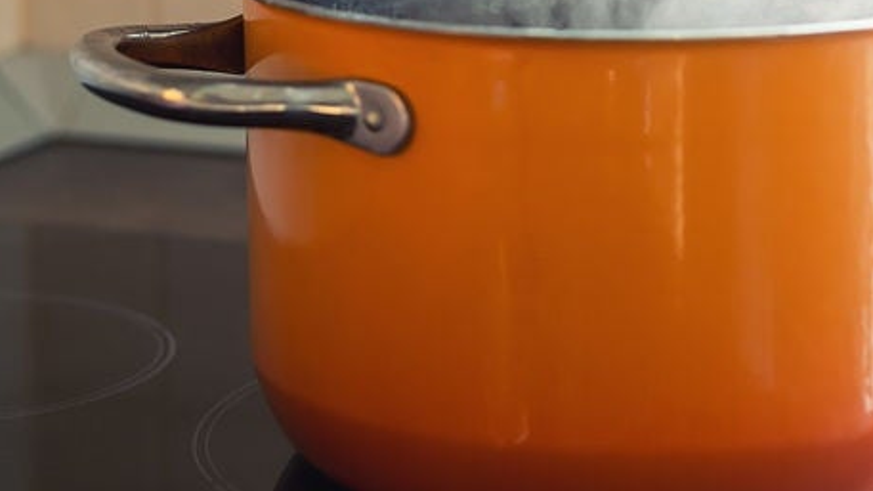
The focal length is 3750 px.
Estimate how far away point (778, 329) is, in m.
0.949
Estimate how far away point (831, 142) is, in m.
0.947
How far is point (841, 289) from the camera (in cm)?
95.4
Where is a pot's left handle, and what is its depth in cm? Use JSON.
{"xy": [224, 92], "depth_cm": 94.8}
